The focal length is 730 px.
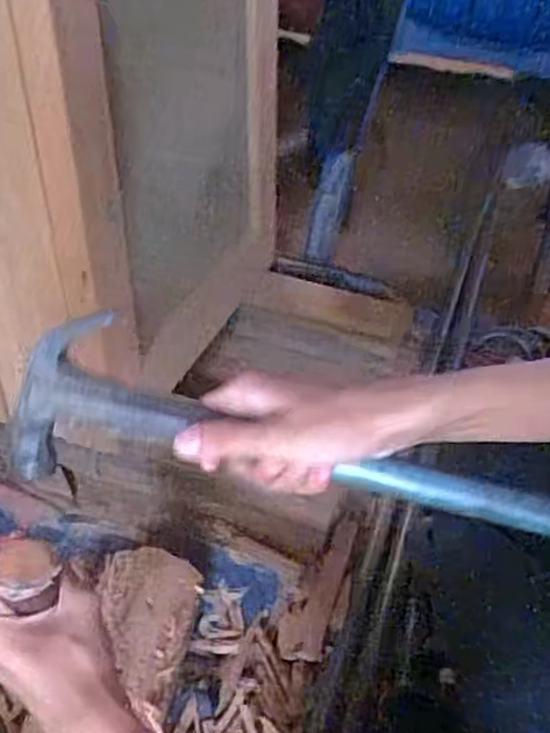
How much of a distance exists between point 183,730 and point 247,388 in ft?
1.19

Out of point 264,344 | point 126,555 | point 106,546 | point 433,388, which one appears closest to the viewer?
point 433,388

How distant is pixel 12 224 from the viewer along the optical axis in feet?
2.27

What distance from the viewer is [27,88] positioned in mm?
621

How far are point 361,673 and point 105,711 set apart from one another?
0.30 meters

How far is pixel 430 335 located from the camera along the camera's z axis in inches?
41.48

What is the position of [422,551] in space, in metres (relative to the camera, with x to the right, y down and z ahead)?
(0.150, 0.189, 0.719)

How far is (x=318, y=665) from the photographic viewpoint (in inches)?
25.92

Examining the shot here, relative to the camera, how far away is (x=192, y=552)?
77.4cm

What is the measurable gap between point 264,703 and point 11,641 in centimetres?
28.4

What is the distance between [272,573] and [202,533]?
9.1 cm

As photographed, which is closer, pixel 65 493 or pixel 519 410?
pixel 519 410

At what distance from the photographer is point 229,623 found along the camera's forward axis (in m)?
0.71

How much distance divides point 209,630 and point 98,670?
0.30 metres

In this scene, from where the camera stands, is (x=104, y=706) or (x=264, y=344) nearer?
(x=104, y=706)

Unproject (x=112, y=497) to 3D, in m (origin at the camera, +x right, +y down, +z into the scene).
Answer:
(-0.186, 0.154, 0.833)

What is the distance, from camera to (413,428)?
1.324 feet

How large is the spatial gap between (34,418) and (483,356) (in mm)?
790

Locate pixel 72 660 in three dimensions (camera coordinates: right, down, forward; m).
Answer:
(-0.121, 0.179, 0.427)

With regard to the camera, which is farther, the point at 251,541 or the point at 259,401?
the point at 251,541

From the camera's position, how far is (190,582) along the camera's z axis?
70.3 cm

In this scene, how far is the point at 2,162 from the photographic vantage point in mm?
658

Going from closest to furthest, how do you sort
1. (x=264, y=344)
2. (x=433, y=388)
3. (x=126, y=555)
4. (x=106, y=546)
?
(x=433, y=388) < (x=126, y=555) < (x=106, y=546) < (x=264, y=344)
